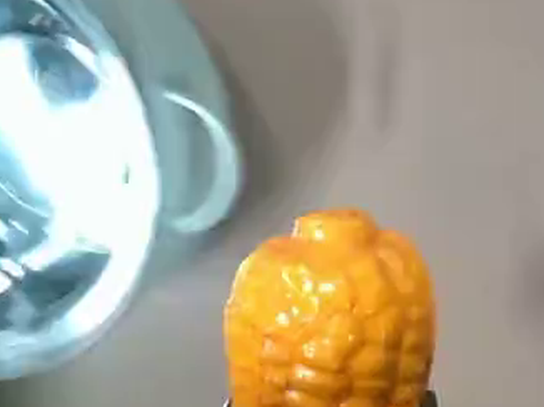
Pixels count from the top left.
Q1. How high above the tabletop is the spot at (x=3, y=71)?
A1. 45 millimetres

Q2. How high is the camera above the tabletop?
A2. 426 millimetres

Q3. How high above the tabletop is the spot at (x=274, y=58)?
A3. 0 millimetres

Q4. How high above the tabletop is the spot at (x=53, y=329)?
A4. 129 millimetres

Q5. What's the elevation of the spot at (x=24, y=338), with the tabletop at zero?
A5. 126 millimetres

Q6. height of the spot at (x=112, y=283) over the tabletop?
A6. 134 millimetres

